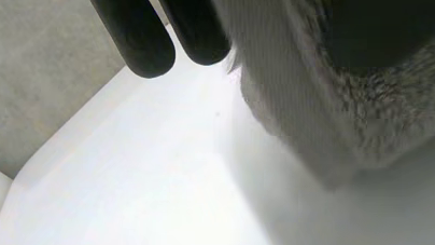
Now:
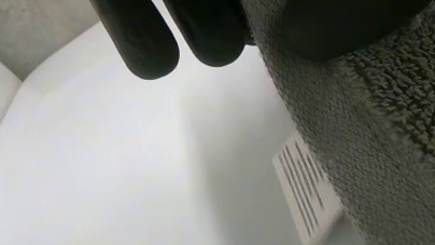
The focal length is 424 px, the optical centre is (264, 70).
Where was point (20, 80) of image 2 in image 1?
[11, 178]
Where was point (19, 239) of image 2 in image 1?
out of view
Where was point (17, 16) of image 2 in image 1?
[2, 123]
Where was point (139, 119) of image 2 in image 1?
[104, 193]
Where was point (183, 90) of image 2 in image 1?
[135, 163]
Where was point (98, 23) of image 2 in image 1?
[74, 115]
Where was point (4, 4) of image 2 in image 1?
out of view
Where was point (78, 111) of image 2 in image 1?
[59, 196]
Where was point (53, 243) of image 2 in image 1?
out of view
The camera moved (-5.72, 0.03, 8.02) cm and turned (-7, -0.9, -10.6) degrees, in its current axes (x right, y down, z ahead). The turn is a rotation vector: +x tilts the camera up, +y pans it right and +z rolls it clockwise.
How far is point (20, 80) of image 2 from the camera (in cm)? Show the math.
Match in image 1: (11, 178)
Lens distortion: small
Without the rotation = (11, 178) rotated by (7, 0.9, 10.6) degrees = (14, 78)
Shift in x = 14 − 20 = -6 px, too small to triangulate
Estimated depth ≈ 57.9 cm
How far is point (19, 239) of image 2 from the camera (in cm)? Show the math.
Match in image 1: out of view, so can't triangulate
Estimated depth ≈ 25.5 cm
